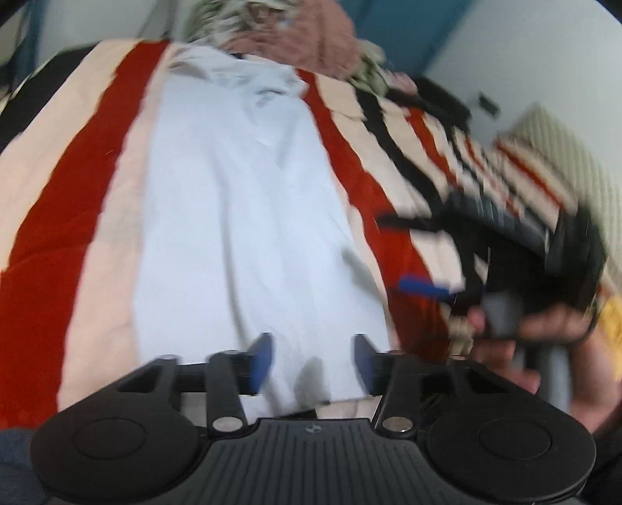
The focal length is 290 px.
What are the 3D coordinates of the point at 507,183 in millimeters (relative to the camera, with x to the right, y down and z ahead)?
(851, -387, 1028)

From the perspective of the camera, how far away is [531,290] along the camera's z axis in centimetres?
17.2

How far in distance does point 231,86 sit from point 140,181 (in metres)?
0.276

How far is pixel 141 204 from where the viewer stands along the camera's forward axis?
23.8cm

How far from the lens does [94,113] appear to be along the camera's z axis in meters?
0.280

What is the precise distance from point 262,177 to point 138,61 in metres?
0.462

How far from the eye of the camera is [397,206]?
45.8 centimetres

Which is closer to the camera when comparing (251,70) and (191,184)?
(191,184)

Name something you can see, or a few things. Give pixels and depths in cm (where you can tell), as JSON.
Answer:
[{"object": "pale blue garment", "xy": [241, 202], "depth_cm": 27.7}, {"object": "striped blanket", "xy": [58, 217]}]

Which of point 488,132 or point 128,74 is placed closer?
point 128,74

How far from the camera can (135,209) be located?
23.3 cm

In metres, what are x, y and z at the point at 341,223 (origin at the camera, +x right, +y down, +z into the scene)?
(0.030, -0.053, 0.319)

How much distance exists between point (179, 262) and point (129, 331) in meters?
0.070

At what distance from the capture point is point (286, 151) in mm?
365

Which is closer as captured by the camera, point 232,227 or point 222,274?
point 222,274

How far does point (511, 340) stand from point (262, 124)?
43.0 cm

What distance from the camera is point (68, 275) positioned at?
0.174 meters

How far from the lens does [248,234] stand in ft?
0.827
